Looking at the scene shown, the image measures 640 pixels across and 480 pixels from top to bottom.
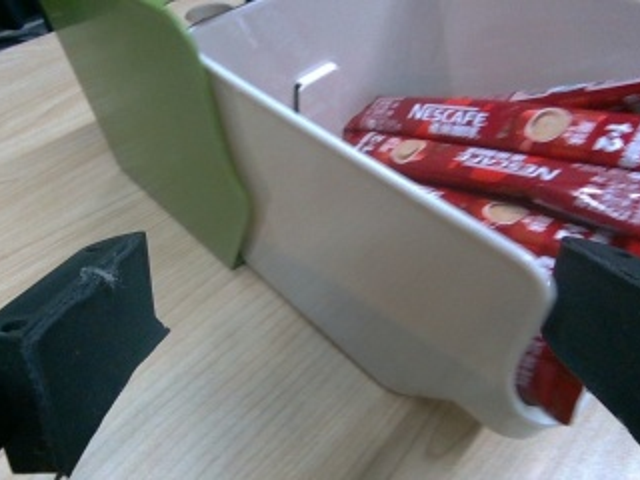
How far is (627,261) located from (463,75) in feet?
0.549

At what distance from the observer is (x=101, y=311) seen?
74mm

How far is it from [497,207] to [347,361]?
89 millimetres

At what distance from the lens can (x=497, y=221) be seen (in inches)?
6.12

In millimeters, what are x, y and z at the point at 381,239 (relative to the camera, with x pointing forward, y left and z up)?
(102, -14, 0)

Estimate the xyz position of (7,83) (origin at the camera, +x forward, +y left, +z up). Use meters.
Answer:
(0.343, 0.254, 0.127)

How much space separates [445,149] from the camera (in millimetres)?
184

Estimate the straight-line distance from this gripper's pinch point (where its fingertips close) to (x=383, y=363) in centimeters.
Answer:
6.7

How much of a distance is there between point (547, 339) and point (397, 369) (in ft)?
0.267

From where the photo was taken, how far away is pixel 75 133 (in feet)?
0.983

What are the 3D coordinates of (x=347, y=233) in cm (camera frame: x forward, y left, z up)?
(11.9, -0.7, 0.2)

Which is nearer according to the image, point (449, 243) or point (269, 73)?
point (449, 243)

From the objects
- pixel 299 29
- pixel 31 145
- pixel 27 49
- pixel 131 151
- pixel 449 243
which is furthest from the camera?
pixel 27 49

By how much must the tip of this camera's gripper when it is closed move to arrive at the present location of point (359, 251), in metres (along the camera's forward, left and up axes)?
(0.002, -0.004, 0.005)

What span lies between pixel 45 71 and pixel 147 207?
203 millimetres

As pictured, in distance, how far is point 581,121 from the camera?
0.157m

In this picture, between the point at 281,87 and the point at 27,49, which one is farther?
the point at 27,49

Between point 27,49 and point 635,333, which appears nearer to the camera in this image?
point 635,333

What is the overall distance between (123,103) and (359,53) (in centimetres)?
11.3

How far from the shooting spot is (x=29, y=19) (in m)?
1.692

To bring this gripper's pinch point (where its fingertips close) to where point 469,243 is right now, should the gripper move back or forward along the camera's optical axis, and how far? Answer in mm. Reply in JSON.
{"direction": "back", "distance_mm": 22}

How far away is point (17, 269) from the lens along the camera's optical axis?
226 millimetres

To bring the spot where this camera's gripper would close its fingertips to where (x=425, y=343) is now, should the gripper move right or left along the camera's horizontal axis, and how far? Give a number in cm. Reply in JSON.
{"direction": "right", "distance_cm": 2.3}

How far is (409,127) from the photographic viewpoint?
0.205 metres

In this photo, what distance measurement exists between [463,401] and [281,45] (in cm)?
15.1

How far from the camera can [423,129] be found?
0.656ft

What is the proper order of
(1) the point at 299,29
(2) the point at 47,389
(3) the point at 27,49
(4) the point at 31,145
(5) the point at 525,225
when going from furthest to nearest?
(3) the point at 27,49, (4) the point at 31,145, (1) the point at 299,29, (5) the point at 525,225, (2) the point at 47,389
